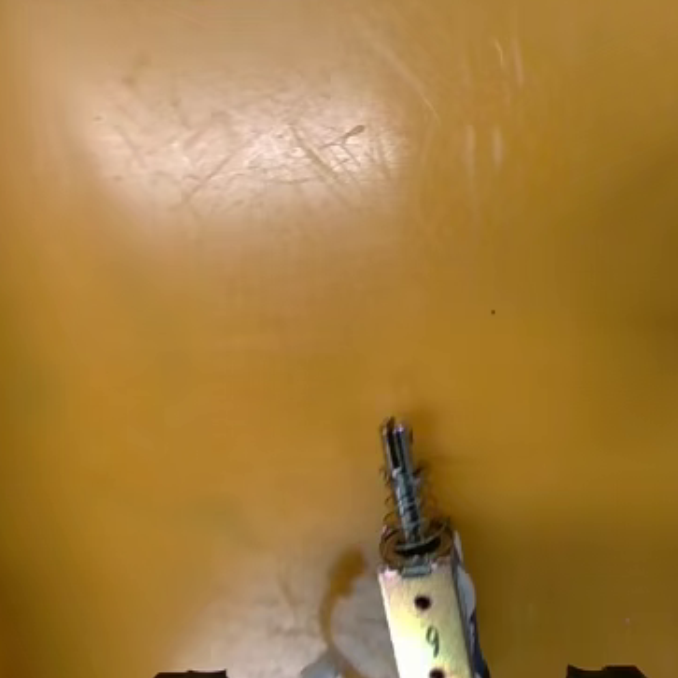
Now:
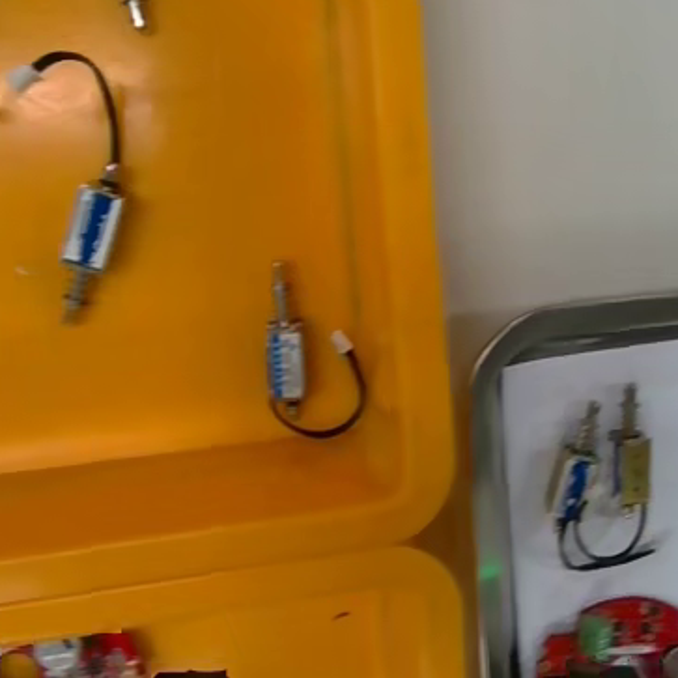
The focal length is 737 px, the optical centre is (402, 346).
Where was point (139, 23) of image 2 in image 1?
out of view
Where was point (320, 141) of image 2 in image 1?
out of view
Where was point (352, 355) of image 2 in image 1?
out of view
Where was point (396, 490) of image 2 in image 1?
out of view
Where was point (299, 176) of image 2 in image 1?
out of view
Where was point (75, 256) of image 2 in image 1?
out of view
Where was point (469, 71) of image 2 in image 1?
out of view
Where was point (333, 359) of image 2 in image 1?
out of view
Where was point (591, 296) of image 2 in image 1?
out of view
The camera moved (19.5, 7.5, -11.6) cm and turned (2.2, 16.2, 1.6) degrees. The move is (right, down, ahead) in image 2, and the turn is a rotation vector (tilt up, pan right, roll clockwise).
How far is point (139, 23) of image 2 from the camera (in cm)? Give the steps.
Match in image 1: out of view, so can't triangulate
Depth by eye ~ 25.1 cm
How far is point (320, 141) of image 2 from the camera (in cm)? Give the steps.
Match in image 1: out of view, so can't triangulate
Depth by eye ~ 27.8 cm
